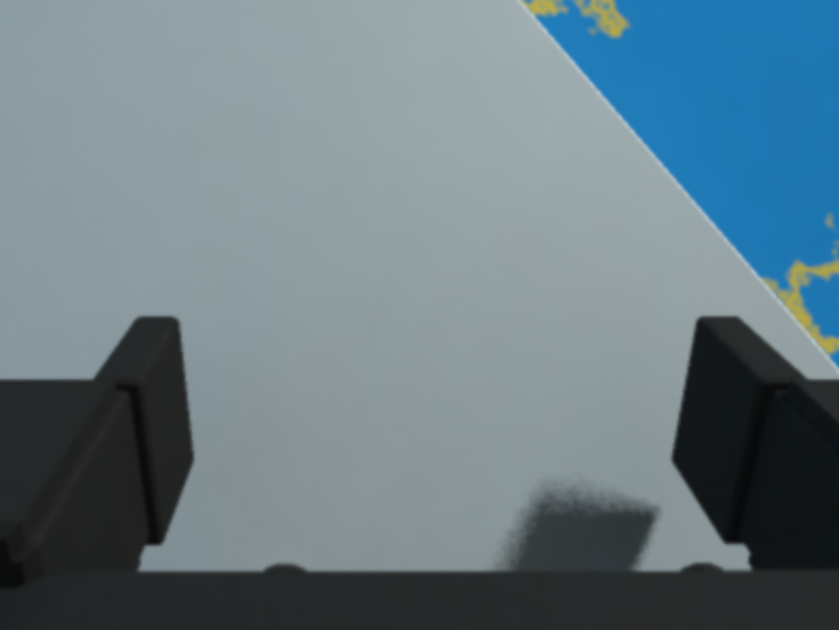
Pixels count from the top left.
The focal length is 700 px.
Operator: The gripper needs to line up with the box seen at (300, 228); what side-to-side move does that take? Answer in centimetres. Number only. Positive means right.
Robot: -2.3
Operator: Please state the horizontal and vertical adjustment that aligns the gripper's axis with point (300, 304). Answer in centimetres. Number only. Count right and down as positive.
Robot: -2.2, -0.7
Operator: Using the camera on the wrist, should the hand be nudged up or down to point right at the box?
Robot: up
